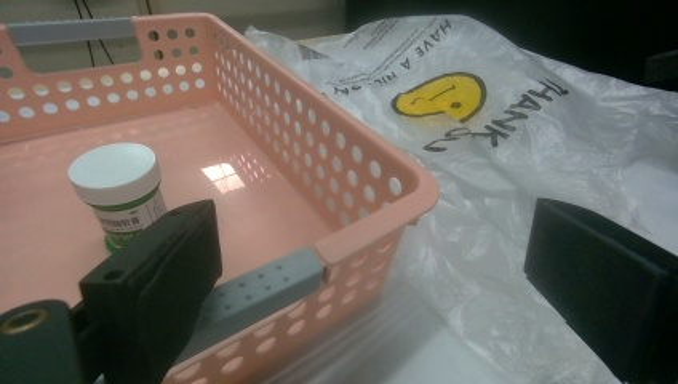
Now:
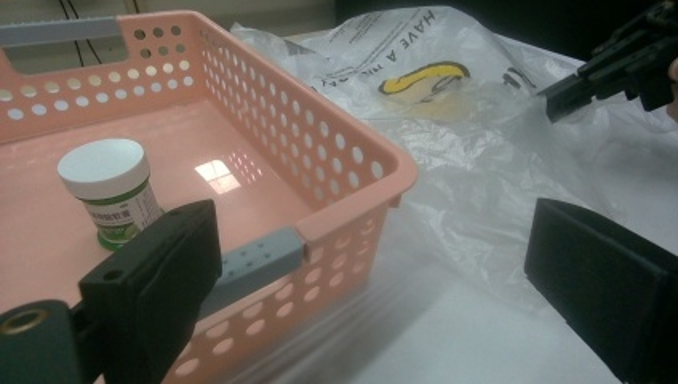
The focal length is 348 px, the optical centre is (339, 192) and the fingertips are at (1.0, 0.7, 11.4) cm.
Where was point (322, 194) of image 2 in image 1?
[335, 206]
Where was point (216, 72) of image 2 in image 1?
[229, 76]
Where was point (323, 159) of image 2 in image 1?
[338, 170]
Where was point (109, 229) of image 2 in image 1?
[117, 235]
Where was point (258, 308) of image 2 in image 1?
[270, 327]
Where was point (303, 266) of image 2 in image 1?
[320, 288]
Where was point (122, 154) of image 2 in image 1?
[134, 160]
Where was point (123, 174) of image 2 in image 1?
[135, 181]
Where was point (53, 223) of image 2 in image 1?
[60, 225]
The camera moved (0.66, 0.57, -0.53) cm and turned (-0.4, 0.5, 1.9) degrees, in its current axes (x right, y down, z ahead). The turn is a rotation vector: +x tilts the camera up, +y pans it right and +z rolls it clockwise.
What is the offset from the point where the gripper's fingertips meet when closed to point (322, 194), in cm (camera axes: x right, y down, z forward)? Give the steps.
Same point in image 1: (335, 206)
Lens distortion: small
Without the rotation = (335, 206) rotated by (0.4, -0.5, -1.9) degrees = (332, 204)
Parallax in x = 332 - 322 = 10 px
Pixels from centre = 332 - 339 = -7 px
Depth = (focal length · move right - pixels from centre · move ahead) / parallax = (348 · 0.66 - (-7) · (-0.53)) / 10 = (229.68 - 3.71) / 10 = 225.97 / 10 = 22.6 cm
Right of the camera = (x - centre x) · depth / focal length = (322 - 339) · 22.6 / 348 = -1.1 cm
Down from the camera = (y - centre y) · depth / focal length = (194 - 192) · 22.6 / 348 = 0.1 cm
Offset = (right, down, depth) - fingertips = (-1.1, 0.1, 22.6) - (1.0, 0.7, 11.4) = (-2.1, -0.6, 11.2) cm
Between the fingers? no
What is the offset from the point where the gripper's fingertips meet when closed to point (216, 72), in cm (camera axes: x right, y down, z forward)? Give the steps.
Same point in image 1: (229, 76)
Lens distortion: small
Without the rotation = (229, 76) rotated by (0.4, -0.5, -1.9) degrees = (222, 77)
Parallax in x = 222 - 216 = 6 px, too small to triangulate
Estimated depth ≈ 30.8 cm
Right of the camera = (x - centre x) · depth / focal length = (216 - 339) · 30.8 / 348 = -10.9 cm
Down from the camera = (y - centre y) · depth / focal length = (72 - 192) · 30.8 / 348 = -10.6 cm
Offset = (right, down, depth) - fingertips = (-10.9, -10.6, 30.8) - (1.0, 0.7, 11.4) = (-11.9, -11.3, 19.4) cm
Between the fingers? no
